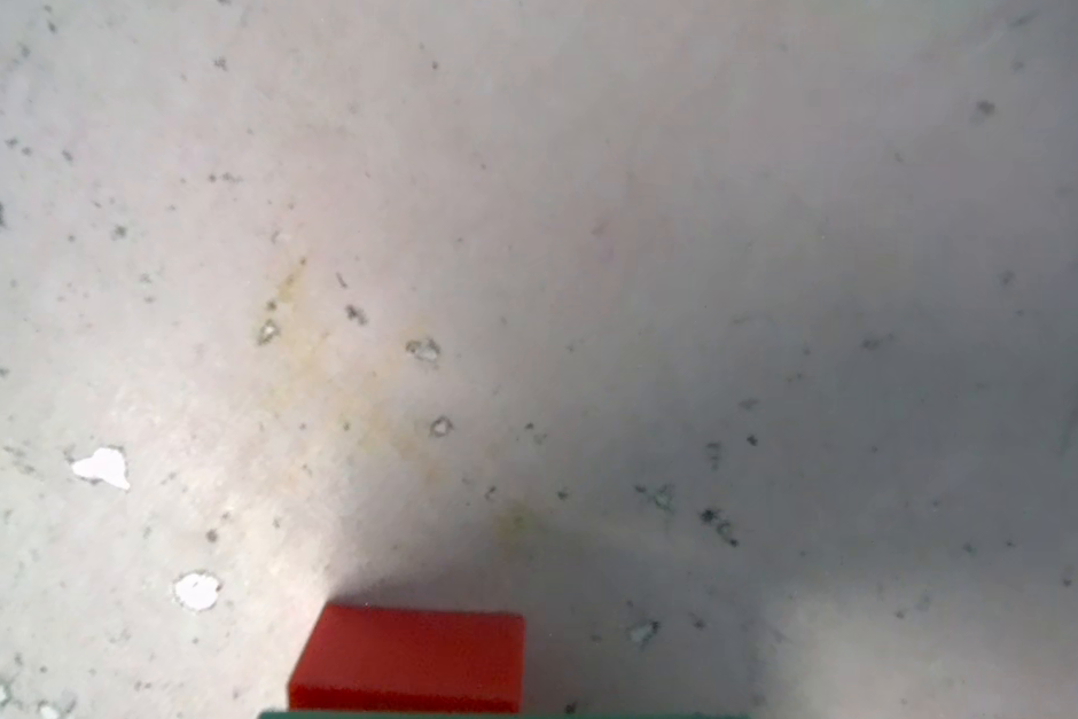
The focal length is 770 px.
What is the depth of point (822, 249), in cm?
10.5
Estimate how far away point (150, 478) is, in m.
0.12
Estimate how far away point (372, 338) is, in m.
0.11
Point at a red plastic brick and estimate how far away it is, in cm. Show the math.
Location: (384, 658)
Endpoints: (300, 656), (523, 662)
Span in pixels = √((523 − 300)² + (662 − 656)²) = 223 px
Real span ≈ 3.1 cm
Depth = focal length × real span ÷ span in pixels = 770 × 3.1 ÷ 223 = 10.7 cm
